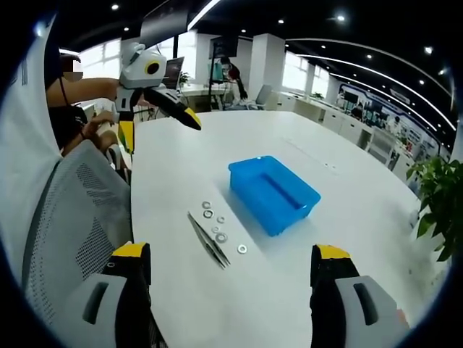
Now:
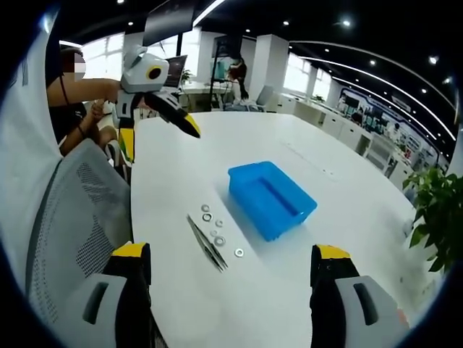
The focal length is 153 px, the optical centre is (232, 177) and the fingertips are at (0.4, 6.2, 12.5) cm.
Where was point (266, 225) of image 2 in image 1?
[269, 219]
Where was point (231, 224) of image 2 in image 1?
[233, 220]
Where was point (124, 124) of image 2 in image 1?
[124, 117]
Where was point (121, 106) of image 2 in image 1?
[121, 101]
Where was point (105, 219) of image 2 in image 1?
[106, 221]
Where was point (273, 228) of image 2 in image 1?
[277, 223]
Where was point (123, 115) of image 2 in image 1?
[122, 109]
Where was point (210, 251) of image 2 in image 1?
[211, 248]
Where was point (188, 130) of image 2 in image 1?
[189, 123]
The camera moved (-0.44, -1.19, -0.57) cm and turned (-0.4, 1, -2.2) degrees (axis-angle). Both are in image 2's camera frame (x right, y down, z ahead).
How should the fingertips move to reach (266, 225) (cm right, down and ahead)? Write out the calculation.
In image 1: (269, 219)
Lens distortion: small
Without the rotation = (269, 219) rotated by (0.4, -1, 2.2) degrees = (265, 219)
Disparity in y = 219 - 225 = -6 px, too small to triangulate
Depth by eye ~ 24.5 cm
Right of the camera ~ 5.7 cm
Down from the camera ~ 8.1 cm
Offset = (right, down, depth) - fingertips = (5.7, 8.1, 24.5) - (0.4, 6.2, 12.5) = (5.3, 1.9, 12.0) cm
Between the fingers? no
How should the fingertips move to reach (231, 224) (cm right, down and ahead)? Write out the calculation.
In image 1: (233, 220)
Lens distortion: small
Without the rotation = (233, 220) rotated by (0.4, -1, 2.2) degrees = (229, 219)
Disparity in y = 219 - 224 = -5 px, too small to triangulate
Depth by eye ~ 27.9 cm
Right of the camera ~ -0.3 cm
Down from the camera ~ 8.9 cm
Offset = (right, down, depth) - fingertips = (-0.3, 8.9, 27.9) - (0.4, 6.2, 12.5) = (-0.7, 2.7, 15.4) cm
Between the fingers? no
